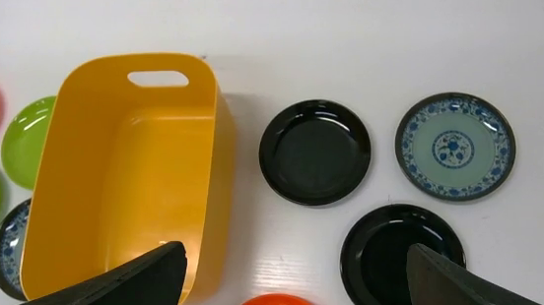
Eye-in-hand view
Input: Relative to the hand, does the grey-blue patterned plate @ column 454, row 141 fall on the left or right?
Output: right
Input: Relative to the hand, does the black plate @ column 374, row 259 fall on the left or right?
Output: right
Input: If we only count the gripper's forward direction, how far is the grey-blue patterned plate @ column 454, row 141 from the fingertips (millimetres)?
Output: 313
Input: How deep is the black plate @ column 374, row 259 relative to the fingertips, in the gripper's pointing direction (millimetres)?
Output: 176
